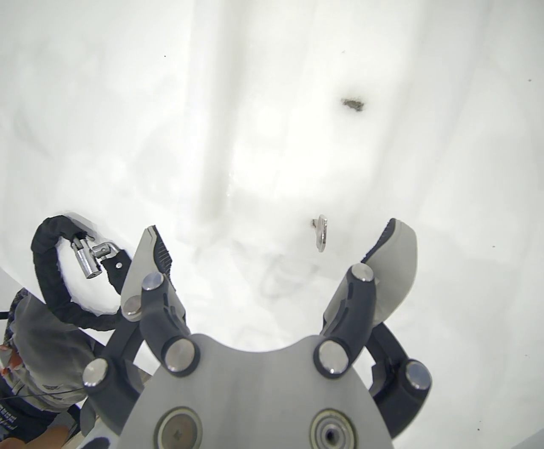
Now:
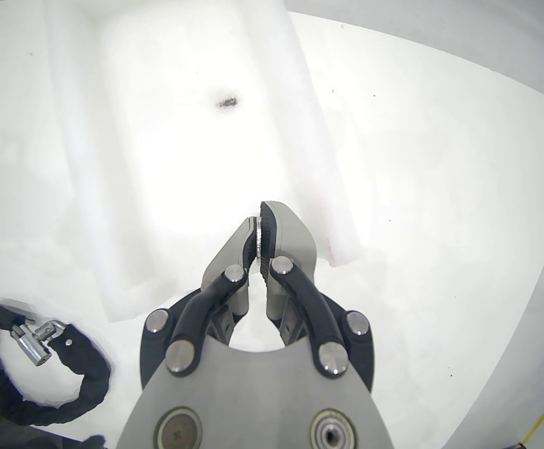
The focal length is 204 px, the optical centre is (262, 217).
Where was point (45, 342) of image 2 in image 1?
[98, 260]
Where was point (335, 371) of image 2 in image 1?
on the gripper
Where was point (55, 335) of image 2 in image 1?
[109, 256]
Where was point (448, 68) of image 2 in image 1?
out of view
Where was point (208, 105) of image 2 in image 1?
[310, 48]
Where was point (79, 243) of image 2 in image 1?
[145, 178]
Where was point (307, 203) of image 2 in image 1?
[393, 198]
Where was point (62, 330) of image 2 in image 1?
[116, 253]
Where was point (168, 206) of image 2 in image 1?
[235, 161]
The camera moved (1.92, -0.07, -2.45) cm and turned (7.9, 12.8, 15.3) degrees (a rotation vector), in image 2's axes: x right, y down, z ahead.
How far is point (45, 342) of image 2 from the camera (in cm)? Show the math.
In image 1: (98, 260)
Lens distortion: too large to triangulate
Depth by eye ≈ 21.8 cm
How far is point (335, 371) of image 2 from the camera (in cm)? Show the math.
In image 1: it moves with the camera, so can't triangulate
Depth by eye ≈ 5.3 cm
